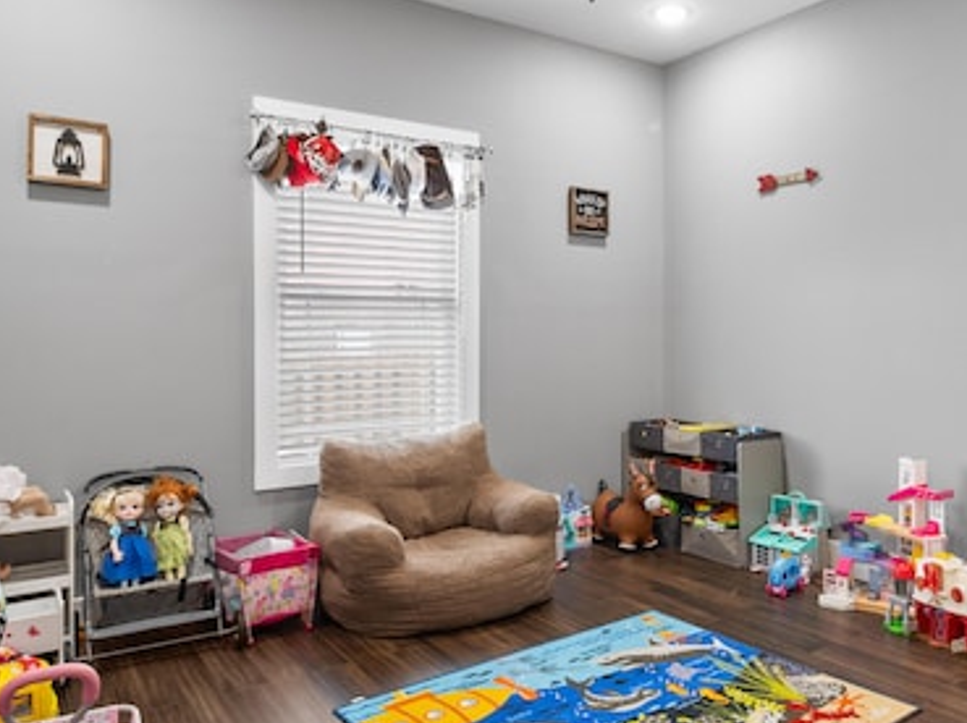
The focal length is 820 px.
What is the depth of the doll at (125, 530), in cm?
313.9
